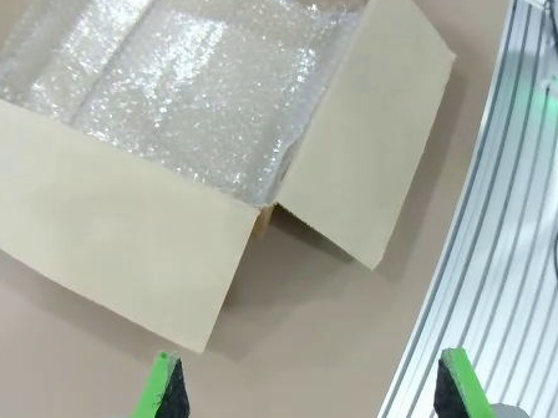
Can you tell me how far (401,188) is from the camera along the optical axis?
1.236 ft

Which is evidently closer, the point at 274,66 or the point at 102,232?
the point at 102,232

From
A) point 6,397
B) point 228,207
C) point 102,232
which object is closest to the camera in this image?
point 228,207

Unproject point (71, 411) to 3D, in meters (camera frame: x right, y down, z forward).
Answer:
(-0.193, 0.183, 0.356)

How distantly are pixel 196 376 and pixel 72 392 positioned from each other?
0.120 m

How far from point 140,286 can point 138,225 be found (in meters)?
0.050

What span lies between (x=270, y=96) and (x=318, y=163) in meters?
0.139

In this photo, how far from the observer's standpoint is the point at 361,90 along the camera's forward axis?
34.4cm

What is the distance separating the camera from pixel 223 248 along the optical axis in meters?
0.318

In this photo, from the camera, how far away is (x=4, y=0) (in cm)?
38.3

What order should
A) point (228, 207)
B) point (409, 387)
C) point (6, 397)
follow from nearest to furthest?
1. point (228, 207)
2. point (6, 397)
3. point (409, 387)

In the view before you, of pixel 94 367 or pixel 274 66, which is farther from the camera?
pixel 274 66

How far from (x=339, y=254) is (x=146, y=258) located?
0.565ft

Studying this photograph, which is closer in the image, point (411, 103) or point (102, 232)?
point (102, 232)

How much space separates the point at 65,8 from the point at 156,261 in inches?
13.18

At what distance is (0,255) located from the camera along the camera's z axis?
386 mm

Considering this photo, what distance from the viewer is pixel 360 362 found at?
38.2cm

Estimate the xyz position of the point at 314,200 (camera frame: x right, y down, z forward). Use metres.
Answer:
(0.025, -0.006, 0.319)

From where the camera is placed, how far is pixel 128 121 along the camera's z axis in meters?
0.418

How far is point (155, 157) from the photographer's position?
1.342 feet

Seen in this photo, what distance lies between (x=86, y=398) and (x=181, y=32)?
37.4 cm

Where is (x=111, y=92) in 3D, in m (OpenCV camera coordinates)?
(-0.169, -0.119, 0.426)

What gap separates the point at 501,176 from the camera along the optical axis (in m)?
0.596
